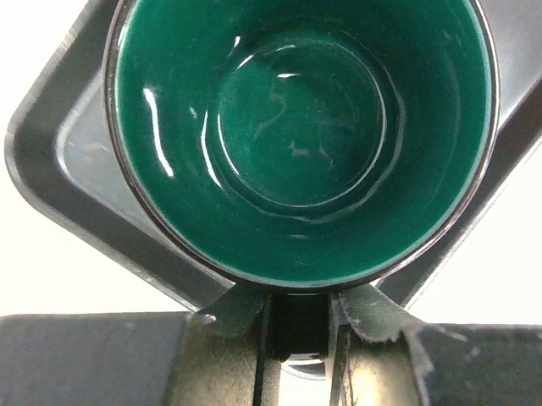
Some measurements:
### Find which of the point at [47, 89] and the point at [19, 311] lies farther from the camera.
the point at [19, 311]

### The point at [297, 381] closer than the point at [250, 188]?
nope

### camera to the point at [373, 60] longer than camera to the point at [528, 231]?
nope

### How much distance separates the camera from the point at [522, 222], in centimetres?
22.8 cm

### Say how far the point at [528, 231] is from the point at [297, 381]. In centimetres, please.
18.6 cm

